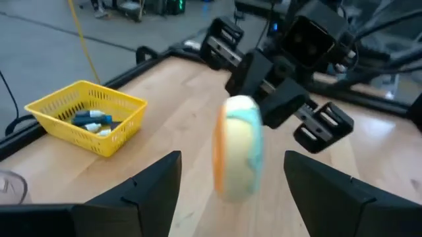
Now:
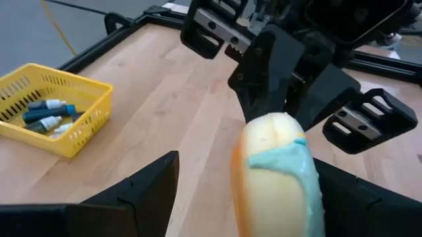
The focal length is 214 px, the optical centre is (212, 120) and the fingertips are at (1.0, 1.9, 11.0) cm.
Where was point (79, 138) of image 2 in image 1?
[116, 142]
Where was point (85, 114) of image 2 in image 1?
[122, 123]
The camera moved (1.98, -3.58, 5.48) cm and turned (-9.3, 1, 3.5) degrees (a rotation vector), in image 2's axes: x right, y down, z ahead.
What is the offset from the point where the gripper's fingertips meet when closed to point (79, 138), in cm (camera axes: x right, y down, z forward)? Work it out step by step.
In image 1: (116, 142)
Lens distortion: small
With the camera's turn undone = (116, 142) rotated by (9.3, -1, -3.5) degrees = (113, 113)
Shift in x = 113 - 79 = 34 px
Pixels from centre = 113 - 212 = -99 px
Depth = (focal length · move right - pixels from centre · move ahead) / shift = (214 · 1.98 - (-99) · 5.48) / 34 = (423.72 - (-542.52)) / 34 = 966.24 / 34 = 28.4 cm
Right of the camera ≈ -17.9 cm
Down from the camera ≈ 2.4 cm
Offset = (right, down, depth) - fingertips = (-17.9, 2.4, 28.4) - (1.0, 1.9, 11.0) = (-18.9, 0.5, 17.4) cm
Would the fingertips close on that exact spot? no
